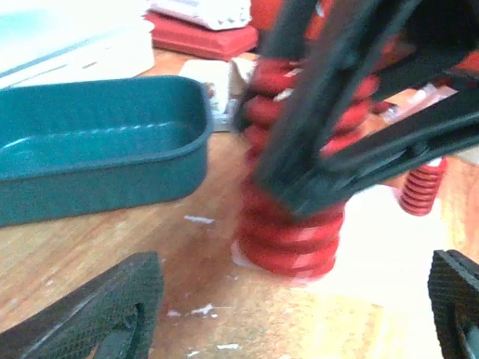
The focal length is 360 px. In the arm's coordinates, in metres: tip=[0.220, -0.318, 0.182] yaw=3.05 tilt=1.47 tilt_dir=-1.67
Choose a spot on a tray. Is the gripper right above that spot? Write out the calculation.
Tray: pixel (86, 147)
Going straight down, the gripper lands at: (294, 267)
Offset right in the image ≈ -0.232 m
Offset up in the image ≈ 0.276 m
Image right, in the arm's axes = (cos(yaw), sin(yaw)) = (cos(3.05), sin(3.05)) = (-0.996, 0.091)
Image up, in the arm's axes = (-sin(yaw), cos(yaw)) = (-0.091, -0.996)
Move = offset right * image right + offset up * image up = -0.232 * (-0.996, 0.091) + 0.276 * (-0.091, -0.996) = (0.206, -0.296) m
Goal = tip + move = (0.220, -0.318) + (0.206, -0.296) = (0.426, -0.614) m
Distance to move = sqrt(0.206^2 + (-0.296)^2) = 0.361 m
Lined up (within 0.02 m)? 0.361 >= 0.02, so no
